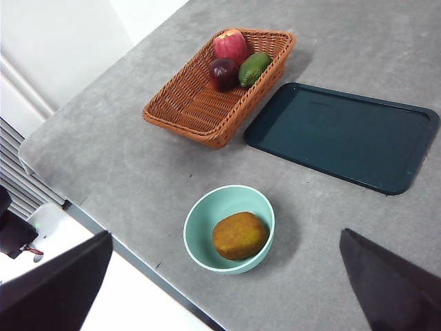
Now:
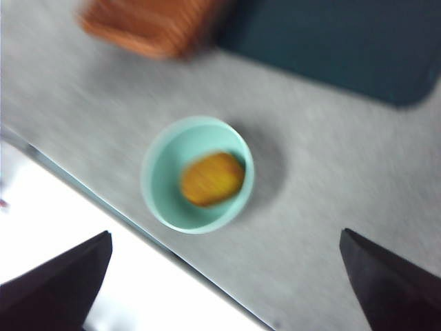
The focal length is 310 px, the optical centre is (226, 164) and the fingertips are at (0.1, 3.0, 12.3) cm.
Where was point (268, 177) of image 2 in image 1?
[285, 241]
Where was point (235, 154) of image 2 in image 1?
[260, 215]
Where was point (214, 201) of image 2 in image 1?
[240, 250]
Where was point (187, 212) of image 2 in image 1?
[213, 260]
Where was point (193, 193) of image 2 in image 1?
[223, 242]
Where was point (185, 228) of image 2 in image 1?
[210, 266]
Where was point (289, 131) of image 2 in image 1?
[302, 206]
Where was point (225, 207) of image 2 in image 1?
[247, 261]
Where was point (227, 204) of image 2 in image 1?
[249, 258]
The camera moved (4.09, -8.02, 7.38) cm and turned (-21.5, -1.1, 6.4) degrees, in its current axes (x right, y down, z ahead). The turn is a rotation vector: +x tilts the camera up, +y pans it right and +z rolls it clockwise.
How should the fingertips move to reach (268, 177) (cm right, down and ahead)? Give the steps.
Match in image 1: (285, 241)
Lens distortion: small
With the camera's turn undone = (285, 241) rotated by (21.5, 1.1, -6.4) degrees = (292, 116)
Parallax in y = 116 − 177 = -61 px
Pixels from centre = 116 − 164 = -48 px
Depth = (focal length × move down − pixels from centre × move ahead) / parallax = (310 × (-8.02) − (-48) × 7.38) / (-61) = (-2486.2 − (-354.24)) / (-61) = -2131.96 / (-61) = 35.0 cm
Right of the camera = (x − centre x) × depth / focal length = (268 − 226) × 35.0 / 310 = 4.7 cm
Down from the camera = (y − centre y) × depth / focal length = (177 − 164) × 35.0 / 310 = 1.5 cm
From the fingertips = (right, down, depth) − fingertips = (4.7, 1.5, 35.0) − (0.1, 3.0, 12.3) = (4.6, -1.5, 22.7) cm
Between the fingers? no
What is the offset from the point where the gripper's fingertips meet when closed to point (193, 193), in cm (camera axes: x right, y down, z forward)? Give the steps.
Match in image 1: (223, 242)
Lens distortion: small
With the camera's turn undone = (223, 242) rotated by (21.5, 1.1, -6.4) degrees = (231, 124)
Parallax in y = 124 − 193 = -69 px
Pixels from centre = 124 − 164 = -40 px
Depth = (focal length × move down − pixels from centre × move ahead) / parallax = (310 × (-8.02) − (-40) × 7.38) / (-69) = (-2486.2 − (-295.2)) / (-69) = -2191 / (-69) = 31.8 cm
Right of the camera = (x − centre x) × depth / focal length = (193 − 226) × 31.8 / 310 = -3.4 cm
Down from the camera = (y − centre y) × depth / focal length = (193 − 164) × 31.8 / 310 = 3.0 cm
From the fingertips = (right, down, depth) − fingertips = (-3.4, 3.0, 31.8) − (0.1, 3.0, 12.3) = (-3.5, 0.0, 19.5) cm
Between the fingers? no
